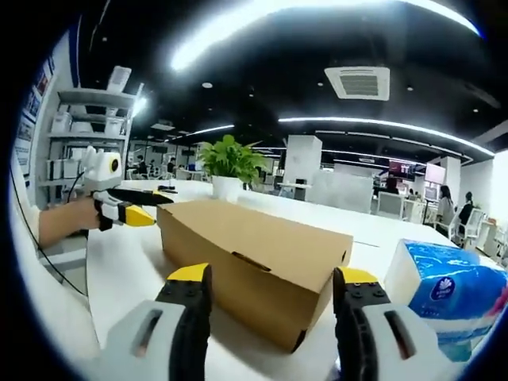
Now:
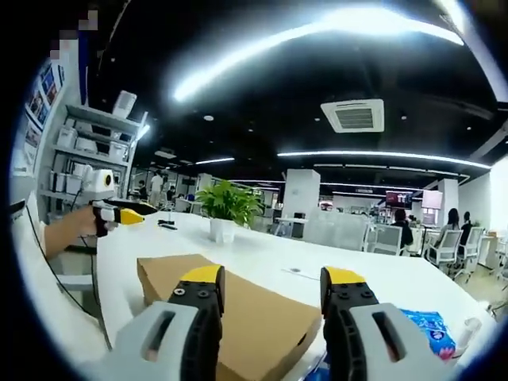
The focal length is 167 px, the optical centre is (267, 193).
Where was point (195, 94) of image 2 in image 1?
[193, 62]
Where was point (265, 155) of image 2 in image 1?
[266, 121]
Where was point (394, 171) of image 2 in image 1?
[397, 143]
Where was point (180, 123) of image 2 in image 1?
[177, 92]
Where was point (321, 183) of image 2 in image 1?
[322, 150]
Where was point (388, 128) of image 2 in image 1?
[393, 98]
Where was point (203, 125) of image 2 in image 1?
[201, 93]
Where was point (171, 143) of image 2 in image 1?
[168, 114]
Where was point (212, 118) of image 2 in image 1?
[210, 85]
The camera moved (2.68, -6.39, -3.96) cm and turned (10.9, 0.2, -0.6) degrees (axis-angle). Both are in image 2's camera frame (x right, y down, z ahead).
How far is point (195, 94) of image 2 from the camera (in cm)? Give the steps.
Same point in image 1: (193, 62)
Lens distortion: too large to triangulate
Depth ≈ 227.0 cm
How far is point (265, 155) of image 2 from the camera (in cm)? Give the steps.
Same point in image 1: (266, 121)
Lens distortion: too large to triangulate
Depth ≈ 476.4 cm
